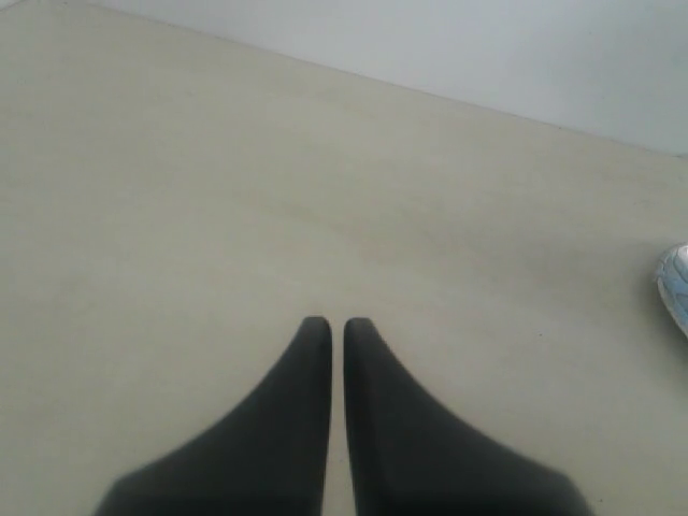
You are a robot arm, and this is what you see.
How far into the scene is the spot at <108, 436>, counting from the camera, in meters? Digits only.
0.222
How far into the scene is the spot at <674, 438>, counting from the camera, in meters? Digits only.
0.278
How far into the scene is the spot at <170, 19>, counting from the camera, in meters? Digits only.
0.568
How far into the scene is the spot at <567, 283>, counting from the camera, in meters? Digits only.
0.363
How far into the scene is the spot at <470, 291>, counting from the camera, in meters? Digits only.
0.336
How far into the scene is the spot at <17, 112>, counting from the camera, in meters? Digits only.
0.393
